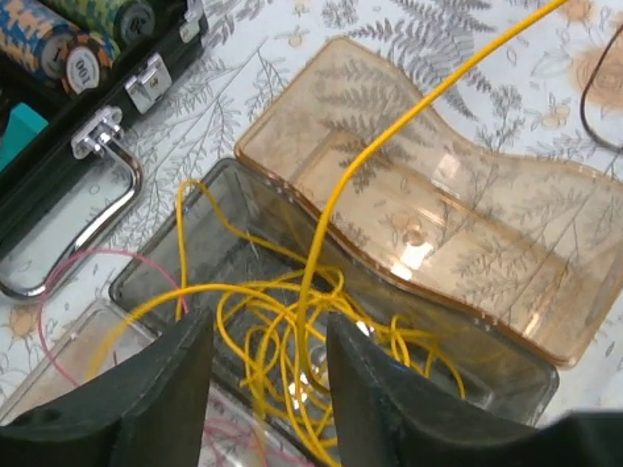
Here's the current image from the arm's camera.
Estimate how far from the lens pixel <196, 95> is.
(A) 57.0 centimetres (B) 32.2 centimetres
B

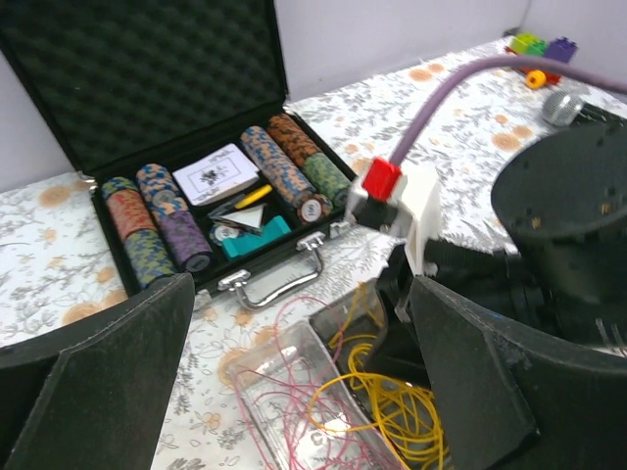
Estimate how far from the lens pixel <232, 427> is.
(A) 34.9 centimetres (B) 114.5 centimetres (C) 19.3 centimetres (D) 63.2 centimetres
A

